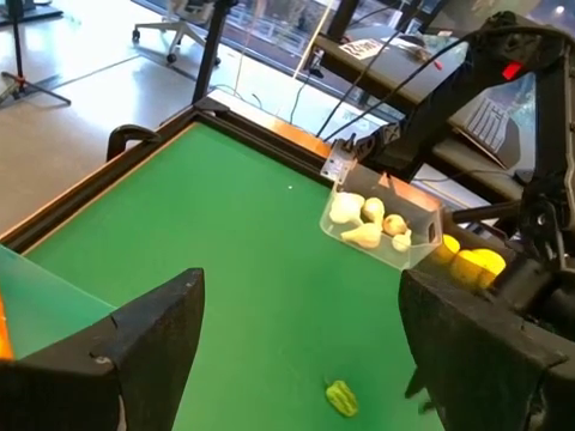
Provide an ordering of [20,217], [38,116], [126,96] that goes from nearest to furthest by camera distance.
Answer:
[20,217]
[38,116]
[126,96]

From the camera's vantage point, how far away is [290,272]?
22.67 inches

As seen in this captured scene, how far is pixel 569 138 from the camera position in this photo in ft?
1.310

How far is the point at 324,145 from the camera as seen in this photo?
0.869 metres

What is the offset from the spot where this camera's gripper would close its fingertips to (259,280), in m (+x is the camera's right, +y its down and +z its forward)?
(-0.045, 0.071, 0.433)

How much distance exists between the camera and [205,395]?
1.322ft

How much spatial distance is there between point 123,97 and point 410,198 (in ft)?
6.449

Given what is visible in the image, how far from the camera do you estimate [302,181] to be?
76.0 centimetres

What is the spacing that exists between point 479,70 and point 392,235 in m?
0.295

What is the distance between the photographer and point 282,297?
536mm

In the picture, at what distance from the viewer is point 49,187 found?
151.7 centimetres

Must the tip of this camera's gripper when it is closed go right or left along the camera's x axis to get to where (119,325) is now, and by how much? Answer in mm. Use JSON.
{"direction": "left", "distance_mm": 35}

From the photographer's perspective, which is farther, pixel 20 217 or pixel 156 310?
pixel 20 217

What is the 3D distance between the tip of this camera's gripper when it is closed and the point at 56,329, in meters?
0.381

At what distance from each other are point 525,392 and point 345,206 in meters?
0.621

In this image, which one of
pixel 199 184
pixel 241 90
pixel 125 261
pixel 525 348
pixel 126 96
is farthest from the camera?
pixel 241 90

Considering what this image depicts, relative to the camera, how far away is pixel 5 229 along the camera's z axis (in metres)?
1.311

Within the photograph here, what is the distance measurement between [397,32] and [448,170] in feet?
1.462

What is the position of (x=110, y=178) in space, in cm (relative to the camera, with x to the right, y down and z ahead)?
(-26.3, -5.4, 56.3)

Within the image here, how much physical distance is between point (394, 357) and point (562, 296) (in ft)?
0.776

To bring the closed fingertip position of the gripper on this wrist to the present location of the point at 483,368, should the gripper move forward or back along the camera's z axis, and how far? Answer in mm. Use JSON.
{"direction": "back", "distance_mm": 36}

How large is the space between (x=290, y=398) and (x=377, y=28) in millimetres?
1077

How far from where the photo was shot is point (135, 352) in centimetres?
6.1

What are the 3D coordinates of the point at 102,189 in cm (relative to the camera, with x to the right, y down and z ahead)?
(-26.9, -3.7, 54.9)

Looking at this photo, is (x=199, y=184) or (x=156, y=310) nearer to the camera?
(x=156, y=310)

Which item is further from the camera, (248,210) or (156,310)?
(248,210)

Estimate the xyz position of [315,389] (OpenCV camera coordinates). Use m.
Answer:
(0.033, 0.206, 0.457)
